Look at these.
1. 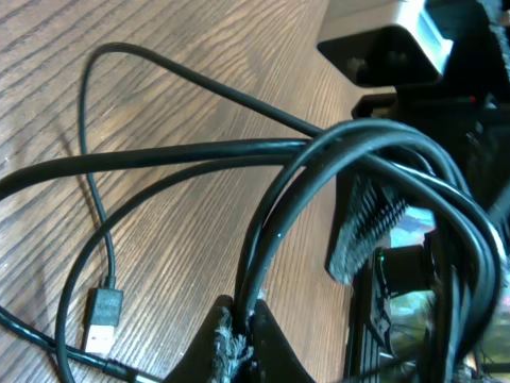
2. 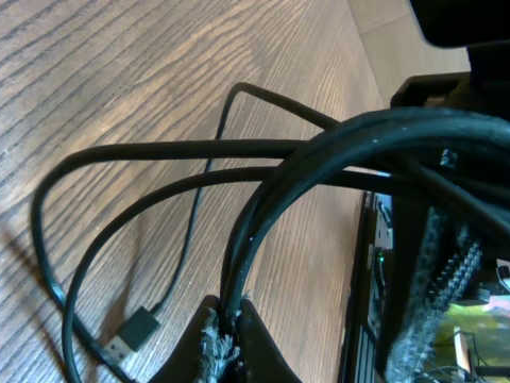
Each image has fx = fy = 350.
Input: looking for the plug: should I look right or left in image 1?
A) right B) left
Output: B) left
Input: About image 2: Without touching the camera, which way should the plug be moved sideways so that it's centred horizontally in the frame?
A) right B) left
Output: A) right
